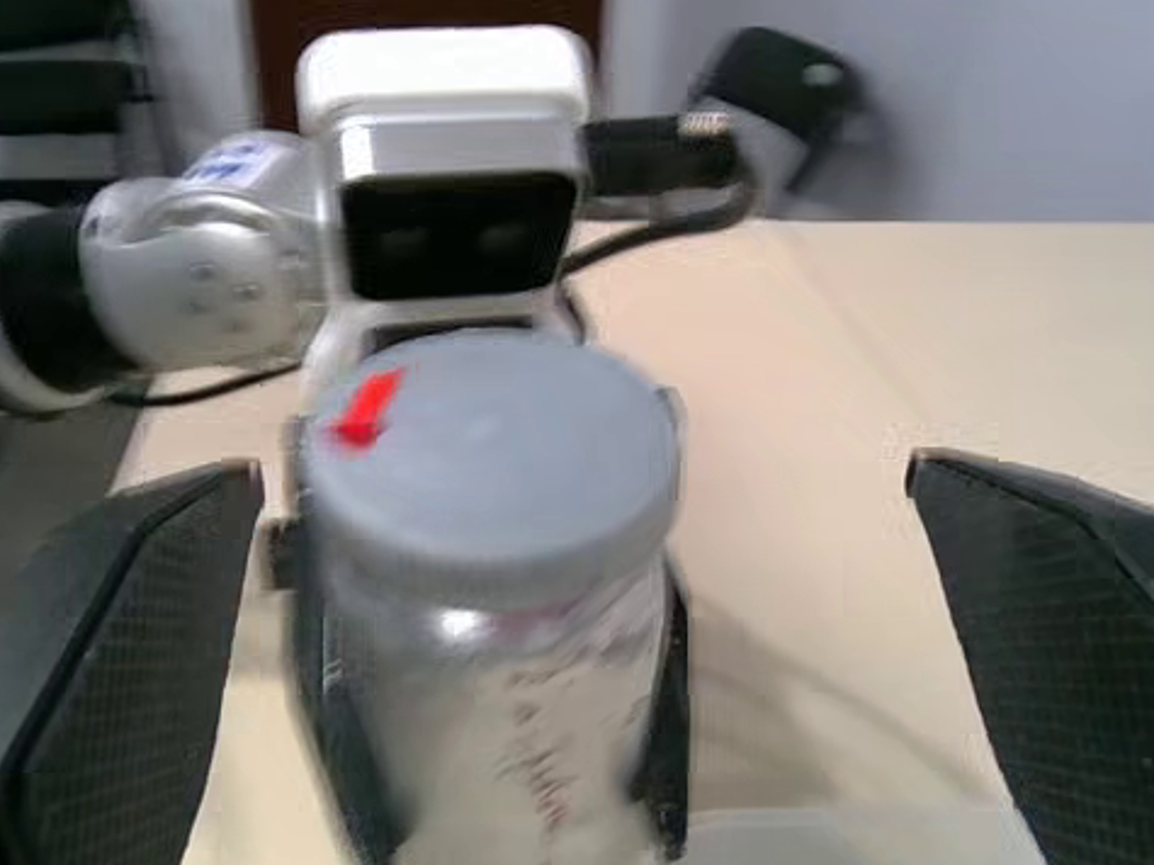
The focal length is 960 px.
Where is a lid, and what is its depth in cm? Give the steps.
Location: (491, 470)
Edges: (304, 468), (679, 468)
Apparent size = 679 - 304 = 375 px
Real size ≈ 4.1 cm
Depth = focal length × real size / apparent size = 960 × 4.1 / 375 = 10.5 cm
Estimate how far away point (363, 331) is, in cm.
18.6
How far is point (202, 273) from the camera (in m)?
0.255
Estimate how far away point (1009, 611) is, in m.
0.084
